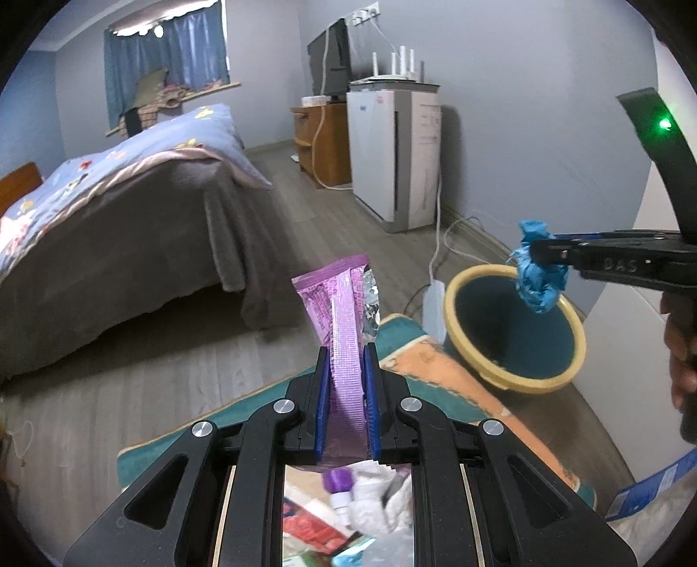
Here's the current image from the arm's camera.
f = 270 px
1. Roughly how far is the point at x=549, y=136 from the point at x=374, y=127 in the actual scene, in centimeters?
About 61.4 cm
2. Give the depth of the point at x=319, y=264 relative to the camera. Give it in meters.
About 0.931 m
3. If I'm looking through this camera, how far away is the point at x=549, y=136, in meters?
About 0.499 m
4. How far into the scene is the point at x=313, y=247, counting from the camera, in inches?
About 40.0 in
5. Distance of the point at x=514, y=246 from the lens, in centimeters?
About 79.0 cm
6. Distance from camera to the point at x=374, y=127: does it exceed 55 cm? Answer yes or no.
Yes
